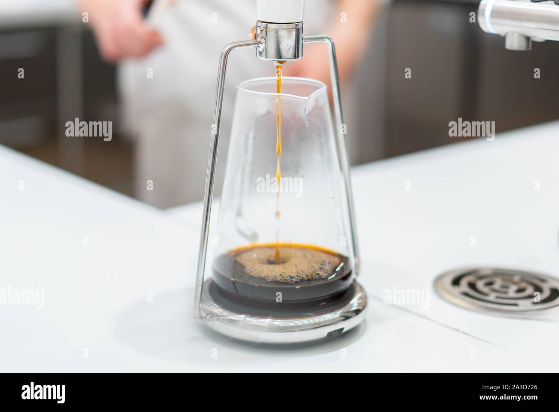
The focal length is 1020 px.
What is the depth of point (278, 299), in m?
0.766
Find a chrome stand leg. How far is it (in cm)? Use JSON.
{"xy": [212, 169], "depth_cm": 76.7}
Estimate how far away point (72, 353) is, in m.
0.765
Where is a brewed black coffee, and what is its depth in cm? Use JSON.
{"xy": [283, 272], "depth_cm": 77.3}
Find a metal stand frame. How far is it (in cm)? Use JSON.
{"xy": [213, 157], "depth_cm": 76.4}
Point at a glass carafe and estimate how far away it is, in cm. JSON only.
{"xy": [285, 208], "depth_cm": 79.9}
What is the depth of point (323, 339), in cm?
78.3
